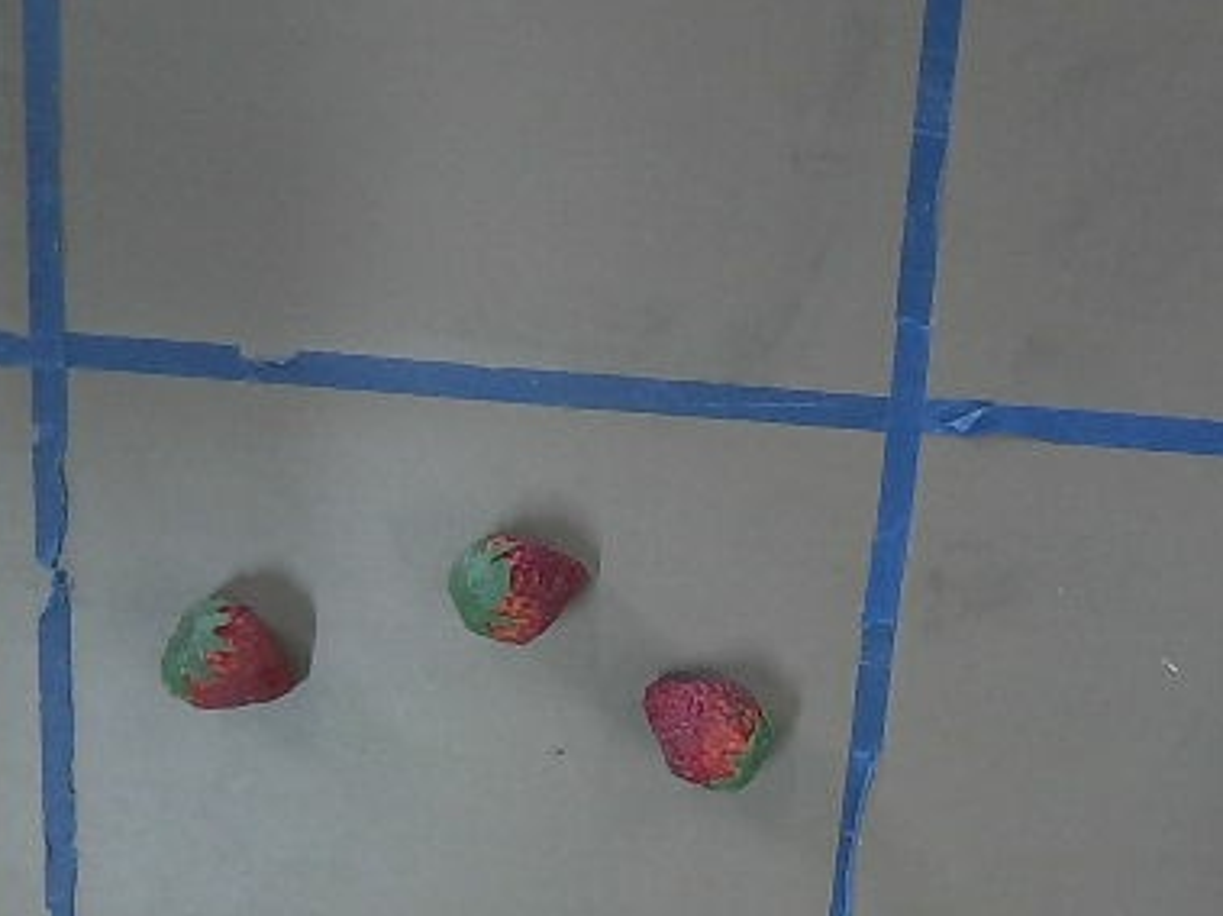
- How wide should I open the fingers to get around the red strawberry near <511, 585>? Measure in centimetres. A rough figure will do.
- Around 3 cm, I'd say.
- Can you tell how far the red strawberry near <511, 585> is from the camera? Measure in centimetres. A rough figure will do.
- 41 cm or so.
